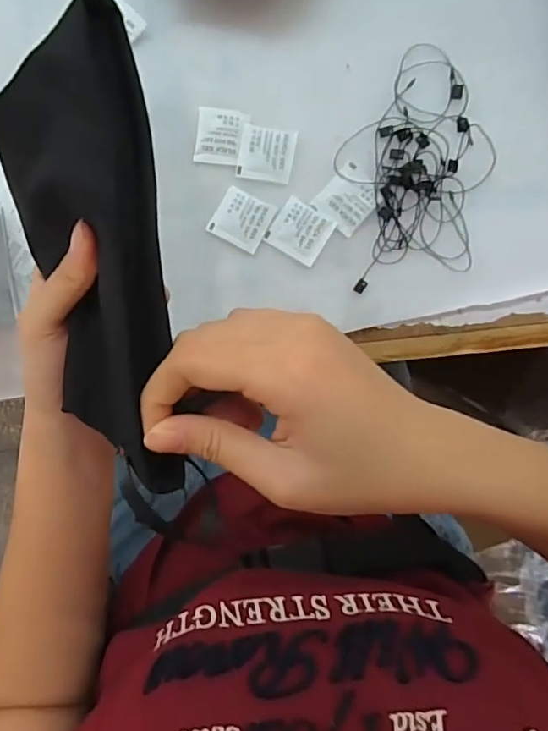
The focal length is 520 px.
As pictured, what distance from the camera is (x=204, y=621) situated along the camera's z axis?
28.3 cm

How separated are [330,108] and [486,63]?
0.113 meters

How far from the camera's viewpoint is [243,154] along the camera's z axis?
15.24 inches

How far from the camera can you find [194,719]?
0.232 meters

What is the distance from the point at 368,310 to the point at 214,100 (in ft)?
0.651

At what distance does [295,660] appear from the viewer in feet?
0.845

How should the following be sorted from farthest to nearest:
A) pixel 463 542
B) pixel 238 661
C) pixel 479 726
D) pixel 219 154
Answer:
pixel 463 542 → pixel 219 154 → pixel 238 661 → pixel 479 726

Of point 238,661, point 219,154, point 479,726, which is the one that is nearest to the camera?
point 479,726

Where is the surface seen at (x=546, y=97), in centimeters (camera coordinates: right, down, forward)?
(19.0, -19.4, 39.3)

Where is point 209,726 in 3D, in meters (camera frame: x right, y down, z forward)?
(-0.030, 0.151, 0.230)

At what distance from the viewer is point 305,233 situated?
0.396 metres

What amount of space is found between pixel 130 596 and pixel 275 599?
11.3 centimetres

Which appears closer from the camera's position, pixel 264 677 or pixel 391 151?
pixel 264 677

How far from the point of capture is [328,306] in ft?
1.337

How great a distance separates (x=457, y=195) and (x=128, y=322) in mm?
300

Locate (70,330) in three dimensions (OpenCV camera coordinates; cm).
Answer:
(-9.8, -1.8, 23.5)

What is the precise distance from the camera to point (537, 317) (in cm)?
42.8

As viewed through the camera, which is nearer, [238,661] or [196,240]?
[238,661]

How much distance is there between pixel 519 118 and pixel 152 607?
424 mm

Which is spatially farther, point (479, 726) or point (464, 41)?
point (464, 41)

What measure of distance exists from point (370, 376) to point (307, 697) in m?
0.143

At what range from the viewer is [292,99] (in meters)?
0.386

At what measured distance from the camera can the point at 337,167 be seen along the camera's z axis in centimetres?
39.5
